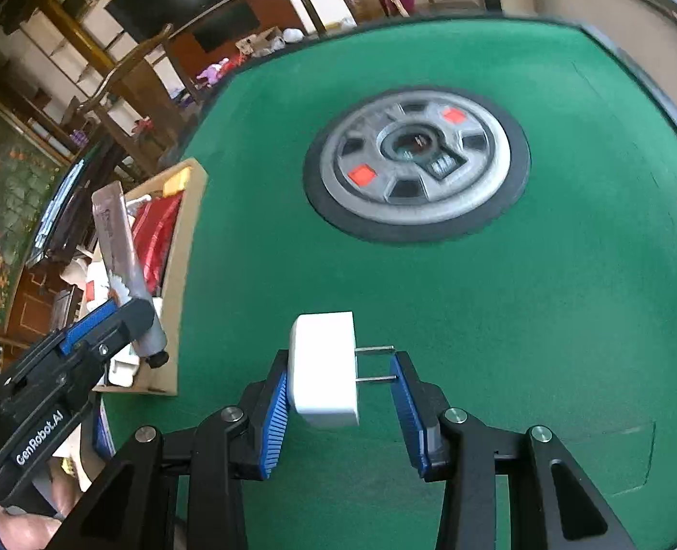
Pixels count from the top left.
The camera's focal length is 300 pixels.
**Looking at this photo, what's the depth of pixel (289, 506)?
[A] 33.5 cm [B] 16.8 cm**
B

**depth of pixel (190, 59)
[A] 312.6 cm [B] 171.2 cm [C] 93.8 cm [D] 570.8 cm**
B

**What's nearer the camera in this picture, pixel (481, 322) or pixel (166, 191)?
[A] pixel (481, 322) [B] pixel (166, 191)**
A

**What's the camera's distance to pixel (318, 270)?
[A] 5.6 cm [B] 50.3 cm [C] 11.7 cm [D] 24.2 cm**
D

**How far would I have to move to get from pixel (289, 506) to pixel (207, 296) in a straight line?
[A] 39.7 cm [B] 5.9 cm [C] 11.1 cm [D] 21.0 cm**
D

**Give the depth of pixel (207, 296) relative to the camera.
[A] 10.5 cm [B] 17.1 cm [C] 27.8 cm [D] 45.3 cm**
C

